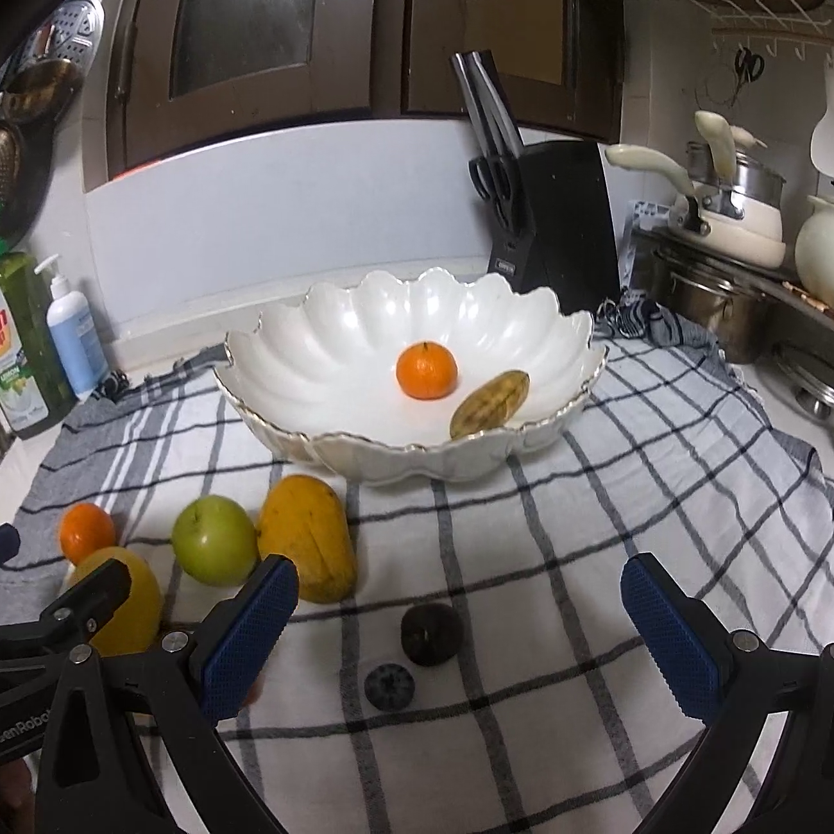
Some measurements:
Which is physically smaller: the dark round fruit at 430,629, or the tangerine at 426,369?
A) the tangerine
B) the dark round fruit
B

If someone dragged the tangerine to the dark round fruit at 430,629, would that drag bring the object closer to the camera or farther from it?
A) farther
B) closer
B

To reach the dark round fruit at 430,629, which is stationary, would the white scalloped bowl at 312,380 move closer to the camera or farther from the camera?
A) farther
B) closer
B

